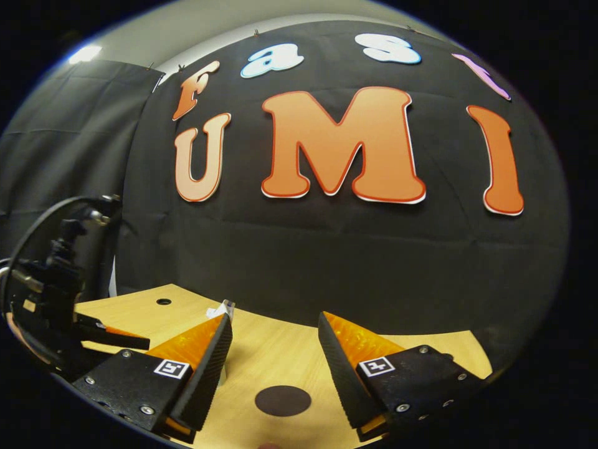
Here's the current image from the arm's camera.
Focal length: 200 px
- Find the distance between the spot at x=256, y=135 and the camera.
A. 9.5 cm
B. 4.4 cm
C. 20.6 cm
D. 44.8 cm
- D. 44.8 cm
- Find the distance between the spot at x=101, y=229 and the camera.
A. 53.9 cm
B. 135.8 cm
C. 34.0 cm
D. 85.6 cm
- A. 53.9 cm
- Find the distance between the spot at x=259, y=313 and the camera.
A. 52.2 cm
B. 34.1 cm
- A. 52.2 cm
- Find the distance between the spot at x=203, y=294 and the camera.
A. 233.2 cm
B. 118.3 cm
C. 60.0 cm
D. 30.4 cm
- C. 60.0 cm
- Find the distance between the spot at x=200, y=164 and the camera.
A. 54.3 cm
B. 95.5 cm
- A. 54.3 cm
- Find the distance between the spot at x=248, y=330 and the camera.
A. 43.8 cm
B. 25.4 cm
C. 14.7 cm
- A. 43.8 cm
